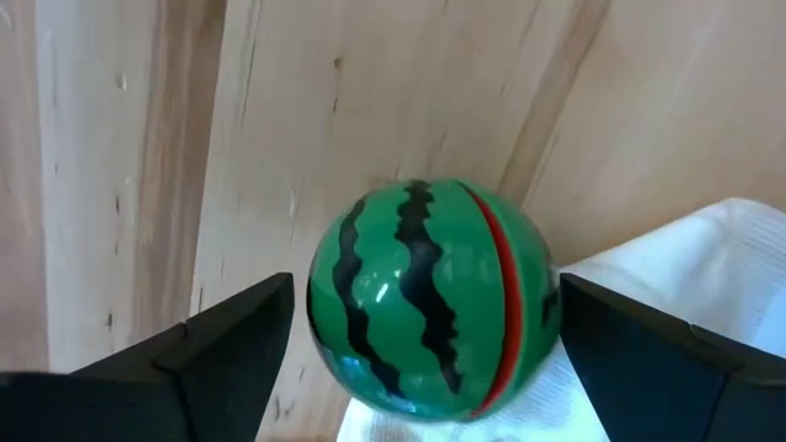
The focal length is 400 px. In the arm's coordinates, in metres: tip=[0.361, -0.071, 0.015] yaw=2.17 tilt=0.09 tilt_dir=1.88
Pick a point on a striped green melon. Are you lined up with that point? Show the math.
Striped green melon: pixel (430, 301)
Going straight down, the gripper lands at: (432, 293)
Error right in the picture ≈ -0.006 m
Error up in the picture ≈ 0.015 m (measured in the arm's xy plane; from this camera angle, the point appears below the landing spot)
Picture right, in the arm's axes = (cos(yaw), sin(yaw)) = (cos(2.17), sin(2.17)) = (-0.564, 0.826)
Picture up, in the arm's axes = (-sin(yaw), cos(yaw)) = (-0.826, -0.564)
Move = error right × picture right + error up × picture up = -0.006 × (-0.564, 0.826) + 0.015 × (-0.826, -0.564) = (-0.009, -0.013) m
New position = tip + move = (0.361, -0.071) + (-0.009, -0.013) = (0.352, -0.084) m
Distance to move = √((-0.009)² + (-0.013)²) = 0.016 m
Lined up (within 0.02 m)? 0.016 < 0.02, so yes
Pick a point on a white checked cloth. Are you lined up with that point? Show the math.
White checked cloth: pixel (695, 251)
Going straight down, the gripper lands at: (432, 293)
Error right in the picture ≈ 0.085 m
Error up in the picture ≈ 0.004 m
Picture right, in the arm's axes = (cos(yaw), sin(yaw)) = (cos(2.17), sin(2.17)) = (-0.564, 0.826)
Picture up, in the arm's axes = (-sin(yaw), cos(yaw)) = (-0.826, -0.564)
Move = error right × picture right + error up × picture up = 0.085 × (-0.564, 0.826) + 0.004 × (-0.826, -0.564) = (-0.051, 0.068) m
New position = tip + move = (0.361, -0.071) + (-0.051, 0.068) = (0.310, -0.003) m
Distance to move = √((-0.051)² + 0.068²) = 0.085 m
Lined up (within 0.02 m)? 0.085 ≥ 0.02, so no
